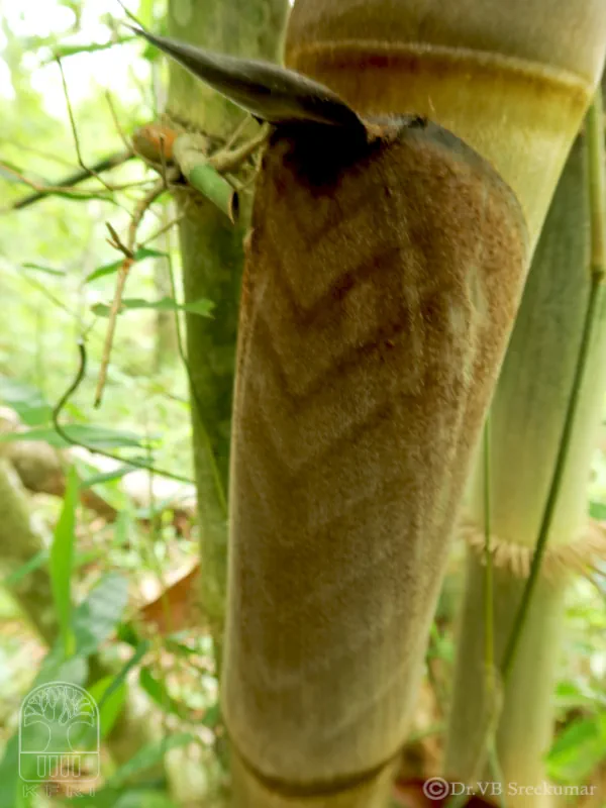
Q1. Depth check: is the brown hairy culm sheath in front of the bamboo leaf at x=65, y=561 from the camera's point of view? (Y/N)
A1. Y

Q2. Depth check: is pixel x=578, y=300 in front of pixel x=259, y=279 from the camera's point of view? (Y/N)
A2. N

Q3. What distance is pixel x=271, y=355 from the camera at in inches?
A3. Around 11.7 in

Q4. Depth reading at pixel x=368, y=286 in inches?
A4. Around 10.9 in

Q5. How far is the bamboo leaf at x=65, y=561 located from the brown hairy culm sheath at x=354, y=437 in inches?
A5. Around 10.5 in

